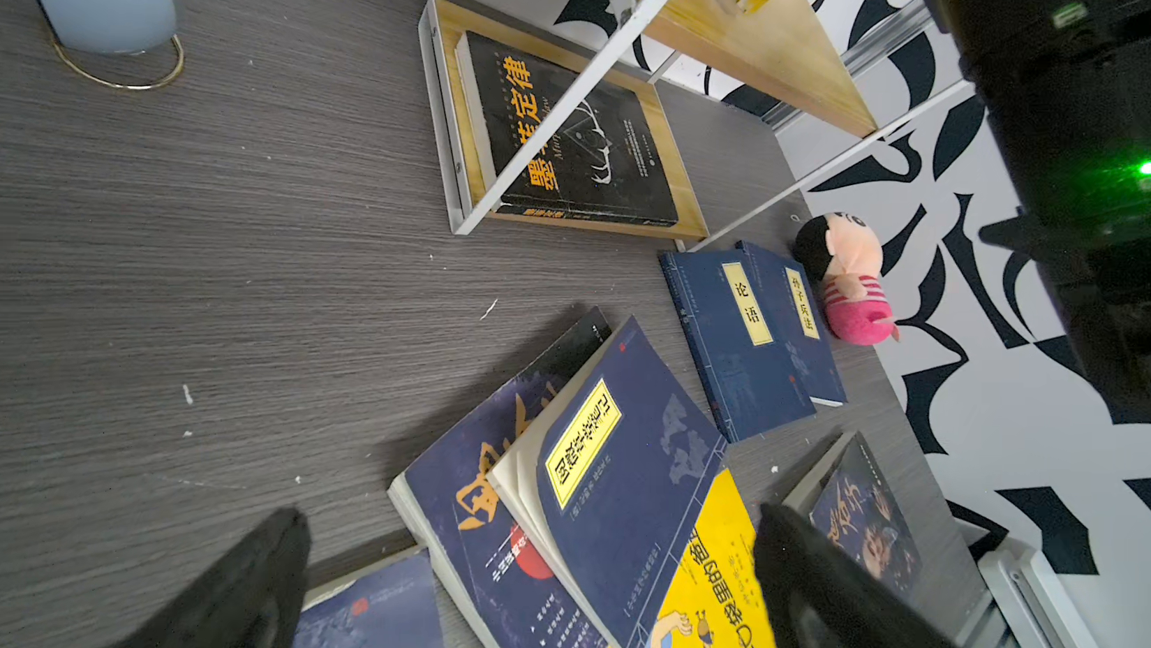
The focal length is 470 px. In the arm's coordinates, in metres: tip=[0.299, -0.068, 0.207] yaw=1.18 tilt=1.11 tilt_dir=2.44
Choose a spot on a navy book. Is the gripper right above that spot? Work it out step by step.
Navy book: at (603, 477)
Spot straight below the gripper: (323, 568)
Gap right in the picture ≈ 0.163 m
Gap up in the picture ≈ 0.048 m
Picture right, in the arm's axes = (cos(yaw), sin(yaw)) = (cos(1.18), sin(1.18)) = (0.381, 0.925)
Picture up, in the arm's axes = (-sin(yaw), cos(yaw)) = (-0.925, 0.381)
Move = gap right × picture right + gap up × picture up = 0.163 × (0.381, 0.925) + 0.048 × (-0.925, 0.381) = (0.018, 0.169) m
Target = tip + move = (0.299, -0.068) + (0.018, 0.169) = (0.317, 0.101) m
Length of the move = √(0.018² + 0.169²) = 0.170 m
Lined up (within 0.02 m)? 0.170 ≥ 0.02, so no
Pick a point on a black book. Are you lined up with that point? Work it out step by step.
Black book: at (593, 175)
Spot straight below the gripper: (323, 568)
Gap right in the picture ≈ 0.155 m
Gap up in the picture ≈ 0.273 m
Picture right, in the arm's axes = (cos(yaw), sin(yaw)) = (cos(1.18), sin(1.18)) = (0.381, 0.925)
Picture up, in the arm's axes = (-sin(yaw), cos(yaw)) = (-0.925, 0.381)
Move = gap right × picture right + gap up × picture up = 0.155 × (0.381, 0.925) + 0.273 × (-0.925, 0.381) = (-0.193, 0.247) m
Target = tip + move = (0.299, -0.068) + (-0.193, 0.247) = (0.106, 0.179) m
Length of the move = √((-0.193)² + 0.247²) = 0.313 m
Lined up (within 0.02 m)? 0.313 ≥ 0.02, so no
